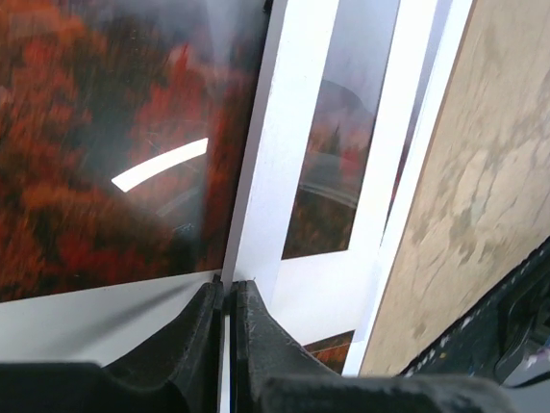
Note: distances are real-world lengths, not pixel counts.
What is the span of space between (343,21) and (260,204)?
0.079 m

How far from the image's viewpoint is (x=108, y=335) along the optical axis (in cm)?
13.7

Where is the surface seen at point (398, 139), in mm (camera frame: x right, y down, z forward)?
(61, -33, 211)

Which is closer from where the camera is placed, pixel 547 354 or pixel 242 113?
pixel 242 113

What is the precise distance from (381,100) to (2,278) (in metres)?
0.166

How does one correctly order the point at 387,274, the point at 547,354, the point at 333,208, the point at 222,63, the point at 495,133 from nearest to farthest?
the point at 222,63, the point at 333,208, the point at 387,274, the point at 495,133, the point at 547,354

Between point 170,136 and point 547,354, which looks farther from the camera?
point 547,354

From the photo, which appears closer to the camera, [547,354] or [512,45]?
[512,45]

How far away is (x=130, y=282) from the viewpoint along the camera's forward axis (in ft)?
0.452

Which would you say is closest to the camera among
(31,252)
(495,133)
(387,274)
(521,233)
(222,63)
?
(31,252)

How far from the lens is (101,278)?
0.430ft

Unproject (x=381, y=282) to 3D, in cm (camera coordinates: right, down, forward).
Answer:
(6.0, 4.4, 23.9)

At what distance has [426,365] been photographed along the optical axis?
306 mm

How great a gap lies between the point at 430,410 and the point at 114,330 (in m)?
0.130

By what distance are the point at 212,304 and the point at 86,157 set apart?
0.187 ft

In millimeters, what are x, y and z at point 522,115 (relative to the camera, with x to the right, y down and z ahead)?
(165, -61, 286)

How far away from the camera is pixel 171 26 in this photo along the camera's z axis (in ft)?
0.409

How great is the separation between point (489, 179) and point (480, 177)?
14 millimetres

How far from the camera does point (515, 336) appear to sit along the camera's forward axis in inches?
14.85

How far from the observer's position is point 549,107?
12.08 inches

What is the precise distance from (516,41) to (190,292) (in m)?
0.239

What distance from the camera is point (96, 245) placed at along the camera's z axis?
127mm

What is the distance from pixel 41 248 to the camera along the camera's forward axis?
4.62 inches
